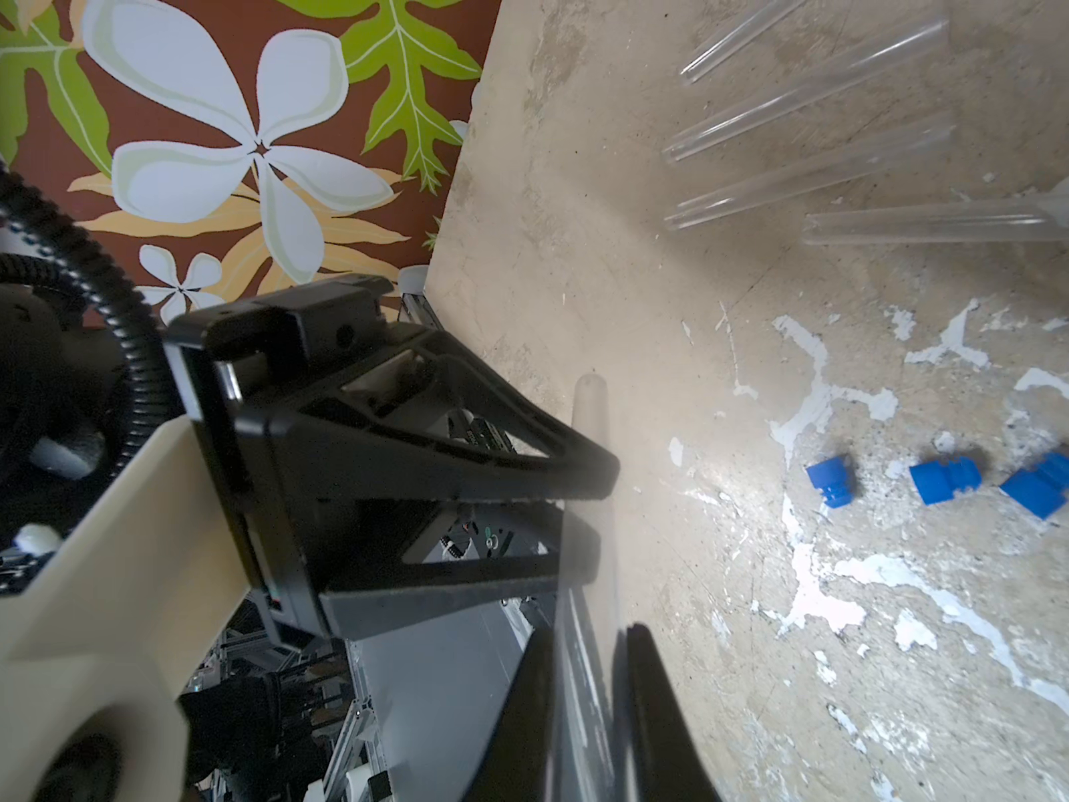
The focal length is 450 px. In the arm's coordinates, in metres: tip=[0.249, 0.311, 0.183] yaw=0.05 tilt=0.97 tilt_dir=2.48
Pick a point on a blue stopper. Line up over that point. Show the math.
Blue stopper: pixel (939, 477)
Where the gripper would land: (862, 546)
Gap right in the picture ~ 0.034 m
Gap up in the picture ~ 0.031 m
Picture right, in the arm's axes = (cos(yaw), sin(yaw)) = (cos(0.05), sin(0.05)) = (0.999, 0.050)
Picture up, in the arm's axes = (-sin(yaw), cos(yaw)) = (-0.050, 0.999)
Move = gap right * picture right + gap up * picture up = 0.034 * (0.999, 0.050) + 0.031 * (-0.050, 0.999) = (0.032, 0.033) m
Goal = tip + move = (0.249, 0.311) + (0.032, 0.033) = (0.281, 0.344) m
Distance to move = sqrt(0.032**2 + 0.033**2) = 0.046 m
Lined up already (within 0.02 m)? 0.046 >= 0.02, so no
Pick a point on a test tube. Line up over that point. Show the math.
Test tube: pixel (872, 154)
Where the gripper would land: (862, 546)
Gap right in the picture ~ 0.017 m
Gap up in the picture ~ 0.167 m
Picture right, in the arm's axes = (cos(yaw), sin(yaw)) = (cos(0.05), sin(0.05)) = (0.999, 0.050)
Picture up, in the arm's axes = (-sin(yaw), cos(yaw)) = (-0.050, 0.999)
Move = gap right * picture right + gap up * picture up = 0.017 * (0.999, 0.050) + 0.167 * (-0.050, 0.999) = (0.009, 0.168) m
Goal = tip + move = (0.249, 0.311) + (0.009, 0.168) = (0.258, 0.479) m
Distance to move = sqrt(0.009**2 + 0.168**2) = 0.168 m
Lined up already (within 0.02 m)? 0.168 >= 0.02, so no
